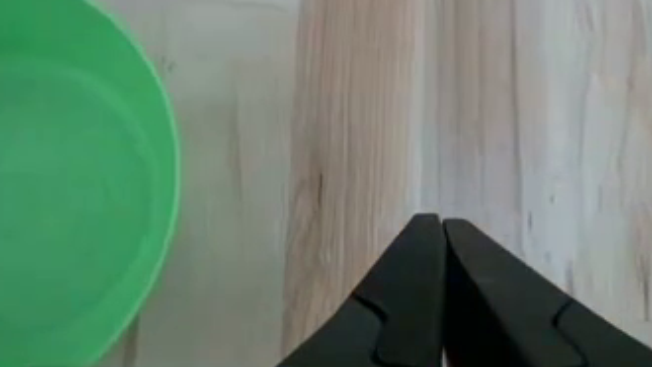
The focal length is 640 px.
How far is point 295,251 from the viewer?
0.211 metres

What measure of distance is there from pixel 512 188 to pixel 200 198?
104 millimetres

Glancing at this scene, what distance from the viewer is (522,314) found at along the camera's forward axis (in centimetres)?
7.0

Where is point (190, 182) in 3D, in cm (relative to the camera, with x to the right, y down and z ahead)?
(-4.3, -0.1, 21.4)

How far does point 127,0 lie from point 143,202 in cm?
7.0

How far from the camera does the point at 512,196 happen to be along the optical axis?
0.704ft

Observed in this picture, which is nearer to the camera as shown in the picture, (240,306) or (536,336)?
(536,336)

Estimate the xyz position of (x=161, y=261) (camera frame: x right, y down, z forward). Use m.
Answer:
(-0.040, 0.019, 0.164)

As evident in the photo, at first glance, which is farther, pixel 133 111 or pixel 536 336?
pixel 133 111

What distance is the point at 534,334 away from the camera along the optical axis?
6.6 centimetres

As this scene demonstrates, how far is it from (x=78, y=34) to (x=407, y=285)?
16.3 cm

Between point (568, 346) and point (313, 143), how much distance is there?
159mm

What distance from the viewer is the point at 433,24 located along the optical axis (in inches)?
8.77

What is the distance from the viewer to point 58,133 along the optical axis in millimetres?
214

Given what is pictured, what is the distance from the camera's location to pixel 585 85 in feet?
0.723

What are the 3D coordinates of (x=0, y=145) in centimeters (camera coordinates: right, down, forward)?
(-10.3, -1.3, 21.3)

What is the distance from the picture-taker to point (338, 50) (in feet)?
0.725

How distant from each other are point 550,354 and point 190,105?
0.574 ft

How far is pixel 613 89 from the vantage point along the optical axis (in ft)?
0.723

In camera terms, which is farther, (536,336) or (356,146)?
(356,146)

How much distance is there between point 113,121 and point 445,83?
0.366 feet
